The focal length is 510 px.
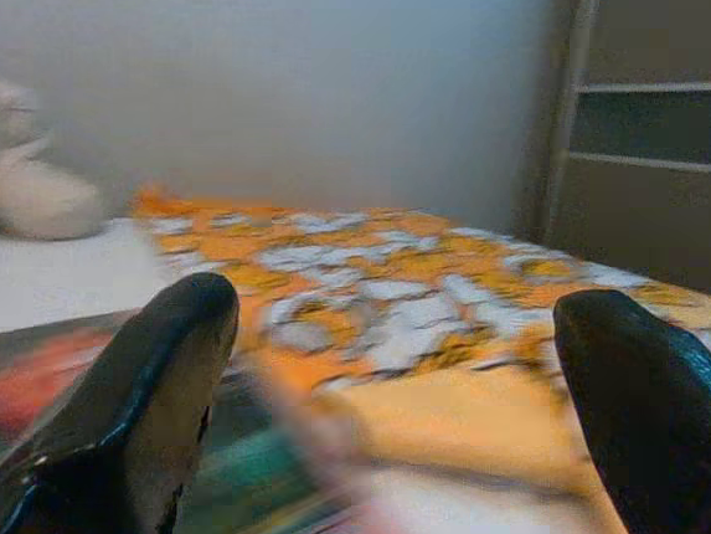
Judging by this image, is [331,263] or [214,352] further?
[331,263]

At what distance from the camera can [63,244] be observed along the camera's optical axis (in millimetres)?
881

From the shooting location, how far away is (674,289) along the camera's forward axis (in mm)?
916

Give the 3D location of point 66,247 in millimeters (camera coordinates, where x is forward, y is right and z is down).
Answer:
(869, -501, -33)

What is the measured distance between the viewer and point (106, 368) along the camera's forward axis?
6.6 centimetres

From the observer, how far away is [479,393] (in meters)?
0.426

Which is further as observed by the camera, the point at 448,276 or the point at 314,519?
the point at 448,276

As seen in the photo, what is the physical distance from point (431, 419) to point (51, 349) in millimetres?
268

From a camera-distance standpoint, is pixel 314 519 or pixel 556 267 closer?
pixel 314 519

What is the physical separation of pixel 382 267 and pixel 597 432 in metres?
0.789

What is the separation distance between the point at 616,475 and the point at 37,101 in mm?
1142

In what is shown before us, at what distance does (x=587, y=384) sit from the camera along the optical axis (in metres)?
0.090

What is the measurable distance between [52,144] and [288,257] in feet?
1.756

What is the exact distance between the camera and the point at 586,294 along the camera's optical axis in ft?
0.313

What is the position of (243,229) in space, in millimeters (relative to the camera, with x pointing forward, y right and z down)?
(1022, -226, -76)

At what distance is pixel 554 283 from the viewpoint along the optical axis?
0.879m

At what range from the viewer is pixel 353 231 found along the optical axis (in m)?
1.104

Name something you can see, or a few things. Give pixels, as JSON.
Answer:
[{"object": "grey wall", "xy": [326, 81]}, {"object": "dark wardrobe", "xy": [661, 155]}]
